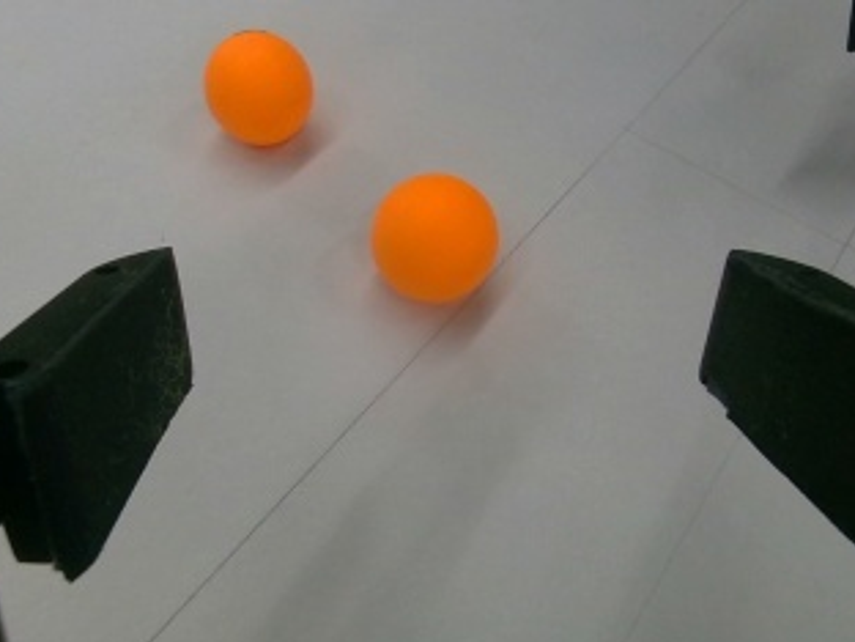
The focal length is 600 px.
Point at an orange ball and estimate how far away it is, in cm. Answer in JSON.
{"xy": [256, 78], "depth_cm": 20.6}
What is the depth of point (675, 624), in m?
0.154
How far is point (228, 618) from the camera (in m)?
0.150
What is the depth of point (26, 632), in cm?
14.7
